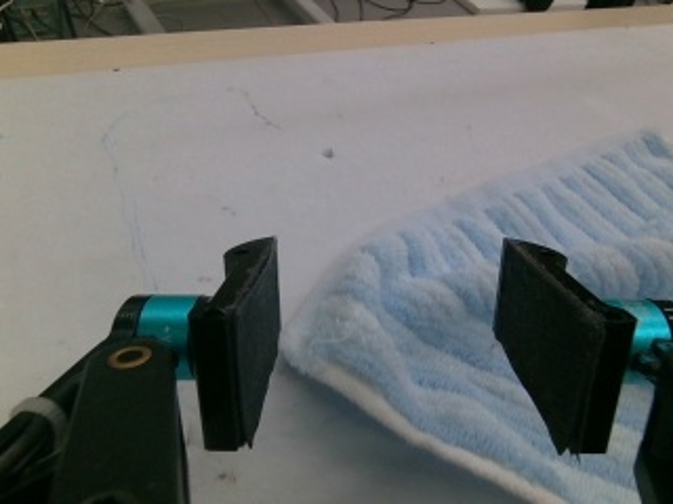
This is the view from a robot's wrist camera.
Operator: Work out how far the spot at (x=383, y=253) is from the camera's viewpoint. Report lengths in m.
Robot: 0.169
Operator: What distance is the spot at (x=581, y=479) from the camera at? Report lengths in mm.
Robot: 117
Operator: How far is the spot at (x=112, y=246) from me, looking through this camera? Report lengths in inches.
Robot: 6.6
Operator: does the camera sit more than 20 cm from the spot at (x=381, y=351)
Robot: Nope.
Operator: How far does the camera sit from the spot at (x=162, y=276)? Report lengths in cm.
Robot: 16.2
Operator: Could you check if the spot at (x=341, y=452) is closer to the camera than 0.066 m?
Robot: Nope.
